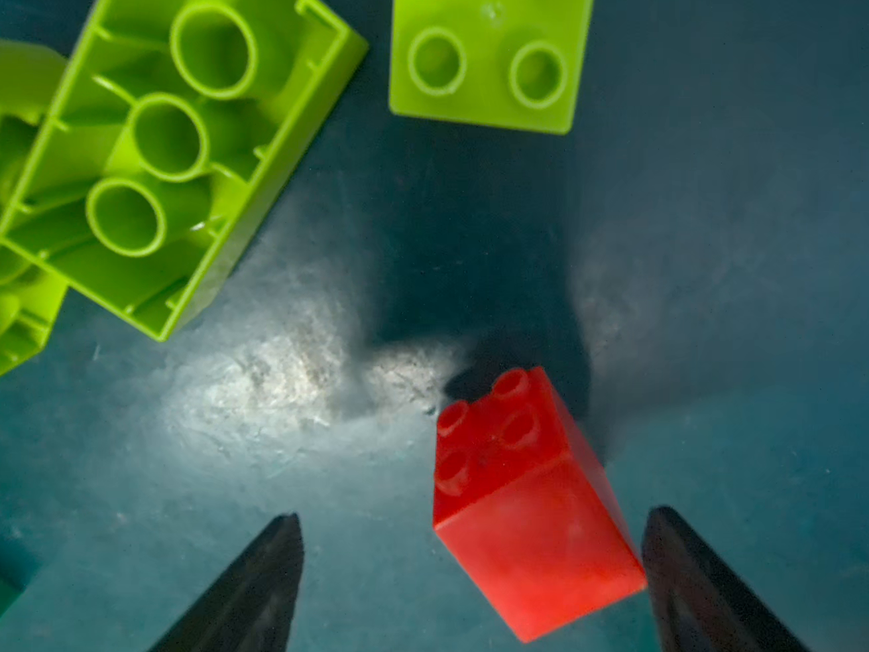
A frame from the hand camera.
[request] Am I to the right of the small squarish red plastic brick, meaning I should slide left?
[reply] No.
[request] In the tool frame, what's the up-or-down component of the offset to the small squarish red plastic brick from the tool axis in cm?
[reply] Up by 1.0 cm.
